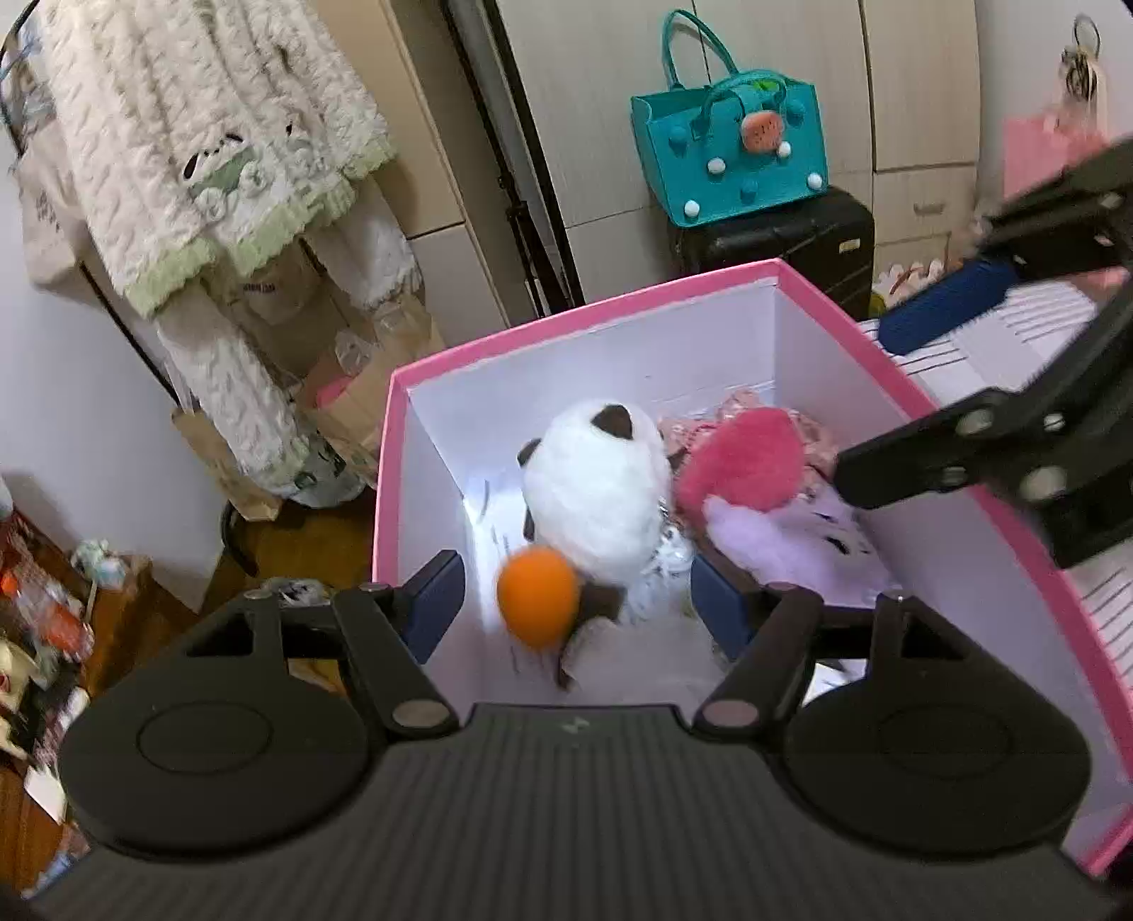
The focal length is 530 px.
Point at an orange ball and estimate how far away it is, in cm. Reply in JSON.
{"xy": [537, 586], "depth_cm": 22.4}
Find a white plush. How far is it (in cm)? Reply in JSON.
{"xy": [595, 490], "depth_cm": 22.8}
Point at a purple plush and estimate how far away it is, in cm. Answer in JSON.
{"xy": [812, 545], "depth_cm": 18.4}
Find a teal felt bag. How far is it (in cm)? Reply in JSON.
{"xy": [702, 174], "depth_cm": 72.8}
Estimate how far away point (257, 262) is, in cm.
59.4
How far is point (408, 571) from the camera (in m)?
0.188
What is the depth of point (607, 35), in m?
0.698
